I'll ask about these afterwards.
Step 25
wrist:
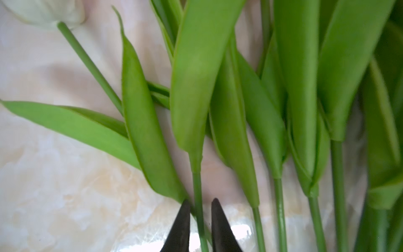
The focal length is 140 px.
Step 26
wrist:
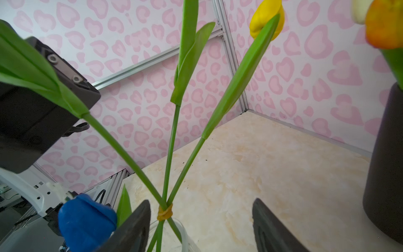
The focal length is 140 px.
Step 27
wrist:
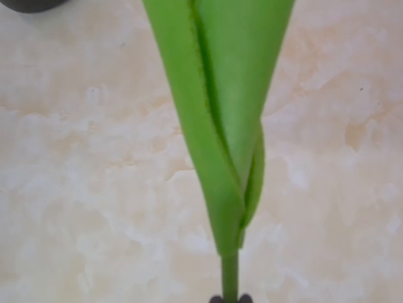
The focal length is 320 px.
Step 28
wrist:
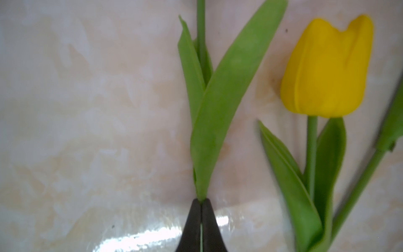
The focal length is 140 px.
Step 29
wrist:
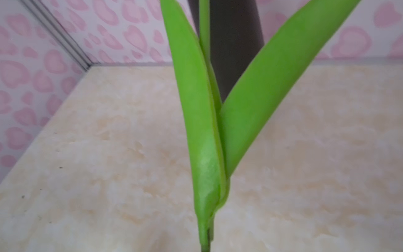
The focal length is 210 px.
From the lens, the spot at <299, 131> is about 325 mm away.
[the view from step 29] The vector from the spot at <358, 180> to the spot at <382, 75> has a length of 177 mm.
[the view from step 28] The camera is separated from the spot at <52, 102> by 85 mm.
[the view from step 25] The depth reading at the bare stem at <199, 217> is 96 mm.
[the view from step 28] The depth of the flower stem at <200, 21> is 81 mm.
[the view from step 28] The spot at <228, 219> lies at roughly 100 mm from the camera.
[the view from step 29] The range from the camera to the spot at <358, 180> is 258 mm.
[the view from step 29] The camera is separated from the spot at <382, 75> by 332 mm.
